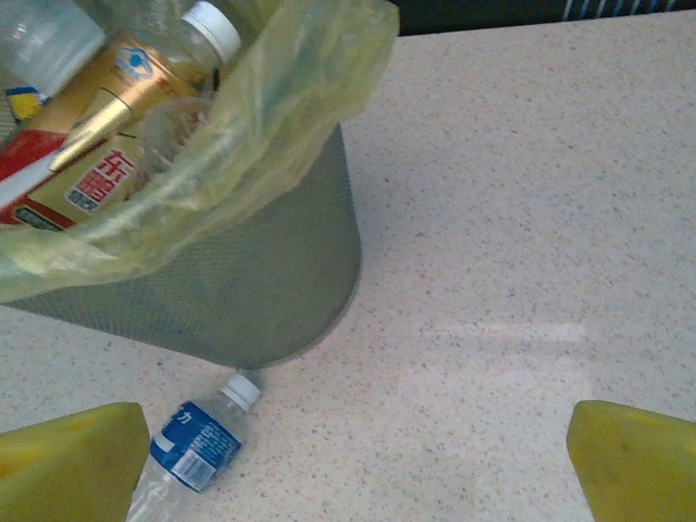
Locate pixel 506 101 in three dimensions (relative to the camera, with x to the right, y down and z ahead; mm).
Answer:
(174, -181, 469)

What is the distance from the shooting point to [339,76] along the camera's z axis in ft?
0.502

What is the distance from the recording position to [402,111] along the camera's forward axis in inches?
19.20

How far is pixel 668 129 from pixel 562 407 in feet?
0.989

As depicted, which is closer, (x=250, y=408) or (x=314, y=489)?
(x=314, y=489)

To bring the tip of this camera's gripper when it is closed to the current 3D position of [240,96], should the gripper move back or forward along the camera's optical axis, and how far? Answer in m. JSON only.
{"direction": "forward", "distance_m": 0.033}

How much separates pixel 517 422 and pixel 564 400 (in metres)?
0.043

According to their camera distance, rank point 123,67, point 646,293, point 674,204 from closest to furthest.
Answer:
point 123,67, point 646,293, point 674,204

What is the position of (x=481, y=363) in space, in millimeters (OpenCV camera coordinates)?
(113, 84, 363)

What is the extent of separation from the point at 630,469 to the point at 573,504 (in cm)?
30.2

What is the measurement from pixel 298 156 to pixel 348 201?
0.507 feet

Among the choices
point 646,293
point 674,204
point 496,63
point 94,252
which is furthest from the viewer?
point 496,63

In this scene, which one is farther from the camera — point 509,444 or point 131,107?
point 509,444

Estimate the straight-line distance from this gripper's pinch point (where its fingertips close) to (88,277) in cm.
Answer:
9.8

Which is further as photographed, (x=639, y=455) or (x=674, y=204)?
(x=674, y=204)

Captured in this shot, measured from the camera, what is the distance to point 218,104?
13.3 centimetres

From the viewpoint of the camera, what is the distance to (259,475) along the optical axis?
1.172 ft

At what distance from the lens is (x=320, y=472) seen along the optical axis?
0.350 m

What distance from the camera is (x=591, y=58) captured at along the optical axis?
1.553 feet

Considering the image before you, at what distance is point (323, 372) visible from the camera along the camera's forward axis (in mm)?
383

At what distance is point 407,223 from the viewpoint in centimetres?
42.9

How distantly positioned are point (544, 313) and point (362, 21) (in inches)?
12.14

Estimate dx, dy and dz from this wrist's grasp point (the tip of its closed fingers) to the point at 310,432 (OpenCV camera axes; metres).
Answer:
(-0.035, 0.109, 0.272)

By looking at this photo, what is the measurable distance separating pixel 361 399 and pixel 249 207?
0.840ft

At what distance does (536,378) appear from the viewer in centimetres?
35.1

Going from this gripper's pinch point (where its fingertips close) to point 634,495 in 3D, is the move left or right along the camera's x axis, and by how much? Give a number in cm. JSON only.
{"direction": "right", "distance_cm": 4.8}

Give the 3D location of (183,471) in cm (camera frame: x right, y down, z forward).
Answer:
(-12.2, 15.1, 31.0)
